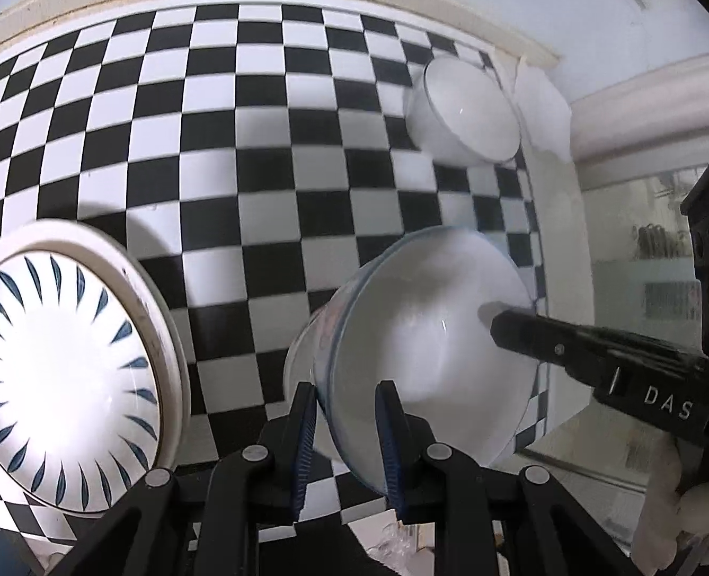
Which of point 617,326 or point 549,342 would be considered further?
point 617,326

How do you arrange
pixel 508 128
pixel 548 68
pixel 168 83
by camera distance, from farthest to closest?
pixel 548 68 → pixel 508 128 → pixel 168 83

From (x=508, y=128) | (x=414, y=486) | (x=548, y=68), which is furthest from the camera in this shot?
(x=548, y=68)

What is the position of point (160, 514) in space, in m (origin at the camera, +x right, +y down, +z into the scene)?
(-0.043, 0.050, 0.049)

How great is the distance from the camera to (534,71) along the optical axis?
357 mm

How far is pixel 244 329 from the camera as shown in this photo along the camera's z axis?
22.2cm

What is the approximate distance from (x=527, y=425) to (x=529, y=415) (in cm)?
1.2

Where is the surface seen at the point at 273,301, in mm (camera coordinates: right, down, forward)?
(-58, 9, 230)

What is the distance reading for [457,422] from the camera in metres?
0.164

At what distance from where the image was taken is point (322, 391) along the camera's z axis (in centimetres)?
11.3

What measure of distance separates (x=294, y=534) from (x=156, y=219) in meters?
0.288

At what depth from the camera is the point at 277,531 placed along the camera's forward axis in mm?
221

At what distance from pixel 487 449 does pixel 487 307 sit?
7.8cm

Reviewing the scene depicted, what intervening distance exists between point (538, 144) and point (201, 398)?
462 mm

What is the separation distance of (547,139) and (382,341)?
37.2 cm

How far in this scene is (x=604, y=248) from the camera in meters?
0.444

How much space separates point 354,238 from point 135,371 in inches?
7.32

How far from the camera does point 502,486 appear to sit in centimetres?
6.5

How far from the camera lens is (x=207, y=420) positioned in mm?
209

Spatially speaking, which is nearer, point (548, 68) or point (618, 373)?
point (618, 373)

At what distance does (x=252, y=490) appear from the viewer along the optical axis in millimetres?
64

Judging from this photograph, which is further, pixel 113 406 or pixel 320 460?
pixel 320 460

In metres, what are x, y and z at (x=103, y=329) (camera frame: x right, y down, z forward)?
(-0.160, 0.025, 0.161)
